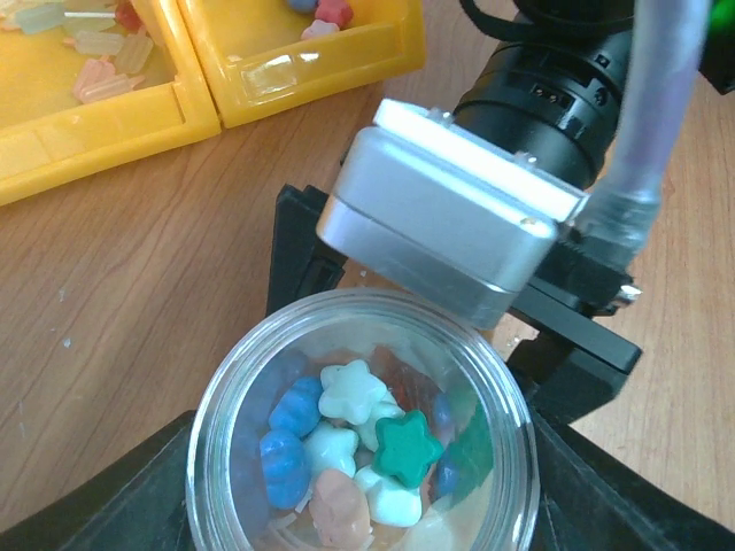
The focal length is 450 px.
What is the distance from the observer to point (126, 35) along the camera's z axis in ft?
0.894

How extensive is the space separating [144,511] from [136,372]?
0.152 m

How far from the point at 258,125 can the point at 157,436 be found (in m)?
0.218

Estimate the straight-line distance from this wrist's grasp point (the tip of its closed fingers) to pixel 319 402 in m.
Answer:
0.055

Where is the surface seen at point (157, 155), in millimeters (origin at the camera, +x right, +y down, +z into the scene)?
(-113, -67, 246)

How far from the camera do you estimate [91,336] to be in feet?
0.674

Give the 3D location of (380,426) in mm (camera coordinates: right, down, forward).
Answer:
(5, 44, 133)

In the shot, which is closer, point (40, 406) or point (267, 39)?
point (40, 406)

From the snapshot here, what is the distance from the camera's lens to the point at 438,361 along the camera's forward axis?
0.349 feet

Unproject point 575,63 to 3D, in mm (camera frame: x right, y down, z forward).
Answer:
(68, -69, 143)

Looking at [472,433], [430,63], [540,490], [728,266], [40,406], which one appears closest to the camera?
[540,490]

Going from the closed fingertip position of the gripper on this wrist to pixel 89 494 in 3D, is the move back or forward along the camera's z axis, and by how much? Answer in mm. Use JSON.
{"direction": "back", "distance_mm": 35}

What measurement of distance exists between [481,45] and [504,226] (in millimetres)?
276

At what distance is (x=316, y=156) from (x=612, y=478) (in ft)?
0.737

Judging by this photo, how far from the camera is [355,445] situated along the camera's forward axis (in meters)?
0.141

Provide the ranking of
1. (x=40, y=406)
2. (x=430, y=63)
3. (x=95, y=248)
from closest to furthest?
(x=40, y=406) → (x=95, y=248) → (x=430, y=63)

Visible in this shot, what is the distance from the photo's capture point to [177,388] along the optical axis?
0.658ft

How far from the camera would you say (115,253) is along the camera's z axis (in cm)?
22.2

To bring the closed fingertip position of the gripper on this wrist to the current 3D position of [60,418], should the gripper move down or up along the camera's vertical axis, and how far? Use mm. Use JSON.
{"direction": "down", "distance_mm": 26}

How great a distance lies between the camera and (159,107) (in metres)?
0.208

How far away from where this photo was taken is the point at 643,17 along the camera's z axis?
0.239 feet

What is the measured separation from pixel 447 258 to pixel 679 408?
204mm

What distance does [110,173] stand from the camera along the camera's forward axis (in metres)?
0.239

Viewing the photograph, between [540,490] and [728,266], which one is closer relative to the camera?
[540,490]

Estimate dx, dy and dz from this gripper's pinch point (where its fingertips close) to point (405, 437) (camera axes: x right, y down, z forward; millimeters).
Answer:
(12, 12, 33)

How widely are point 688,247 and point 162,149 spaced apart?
0.291 meters

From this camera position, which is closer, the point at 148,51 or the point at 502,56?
the point at 502,56
